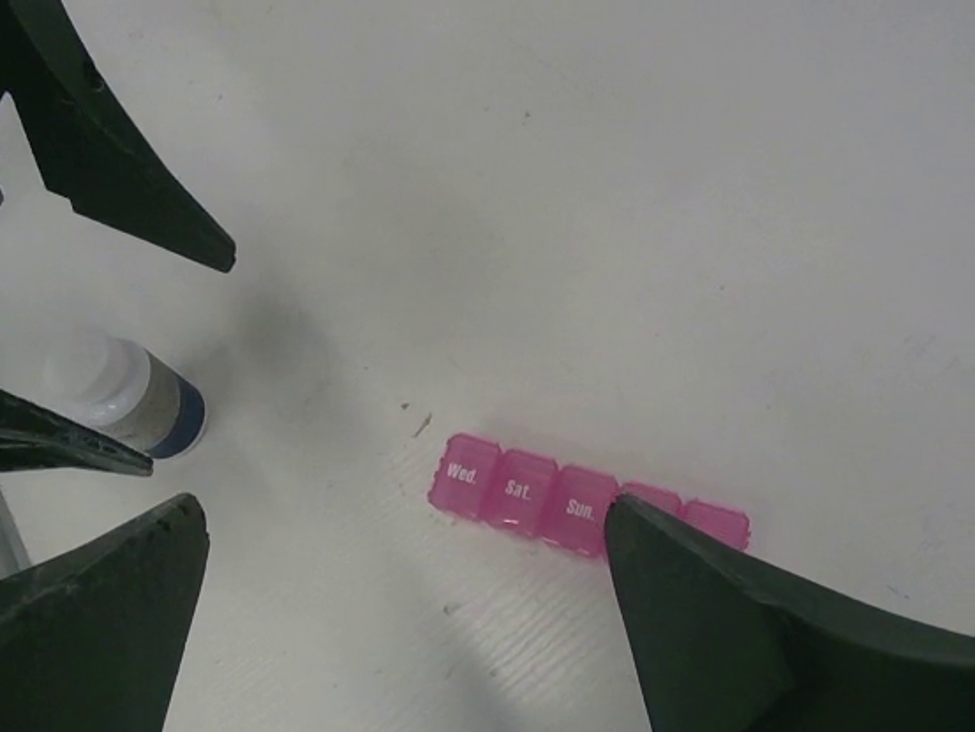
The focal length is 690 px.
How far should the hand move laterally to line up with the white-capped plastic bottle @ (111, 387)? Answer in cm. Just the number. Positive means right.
-14.9
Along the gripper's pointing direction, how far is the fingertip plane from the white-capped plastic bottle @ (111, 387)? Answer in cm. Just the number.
15.0
